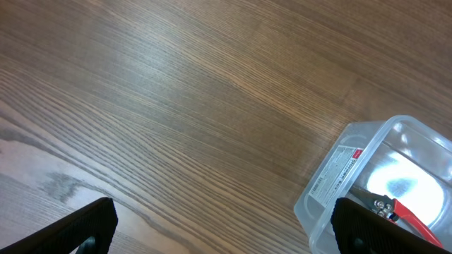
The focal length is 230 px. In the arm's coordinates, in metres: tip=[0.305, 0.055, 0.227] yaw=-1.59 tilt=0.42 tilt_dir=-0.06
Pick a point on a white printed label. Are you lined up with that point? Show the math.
White printed label: at (346, 154)
Going straight down, the gripper lands at: (222, 144)
Error right in the picture ≈ 0.154 m
Error up in the picture ≈ -0.005 m
Picture right, in the arm's axes = (cos(yaw), sin(yaw)) = (cos(-1.59), sin(-1.59)) = (-0.019, -1.000)
Picture up, in the arm's axes = (-sin(yaw), cos(yaw)) = (1.000, -0.019)
Move = error right * picture right + error up * picture up = 0.154 * (-0.019, -1.000) + (-0.005) * (1.000, -0.019) = (-0.008, -0.154) m
New position = tip + move = (0.305, 0.055) + (-0.008, -0.154) = (0.297, -0.099) m
Length of the move = sqrt((-0.008)^2 + (-0.154)^2) = 0.154 m
Lined up (within 0.02 m)? 0.154 >= 0.02, so no
